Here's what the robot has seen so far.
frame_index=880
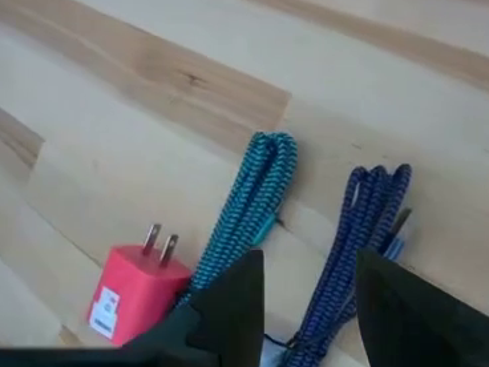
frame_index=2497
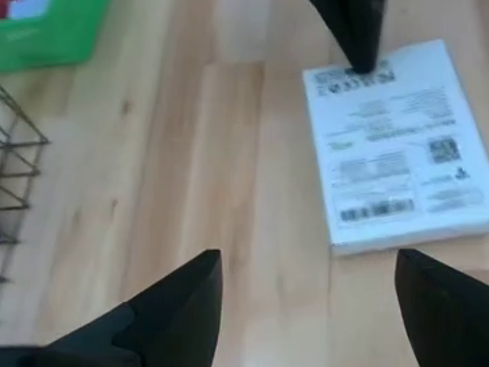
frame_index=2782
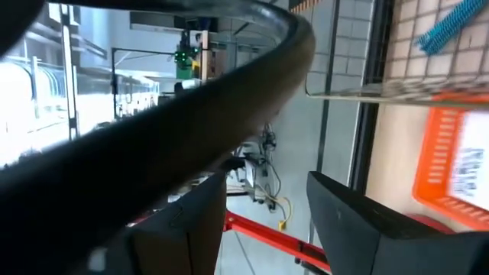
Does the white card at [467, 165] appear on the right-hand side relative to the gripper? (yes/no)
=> Yes
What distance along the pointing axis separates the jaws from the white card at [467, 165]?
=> 12.5 centimeters
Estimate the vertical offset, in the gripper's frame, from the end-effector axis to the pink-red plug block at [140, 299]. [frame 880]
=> Down: 5.8 centimeters
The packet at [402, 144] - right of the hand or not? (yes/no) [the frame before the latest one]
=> Yes
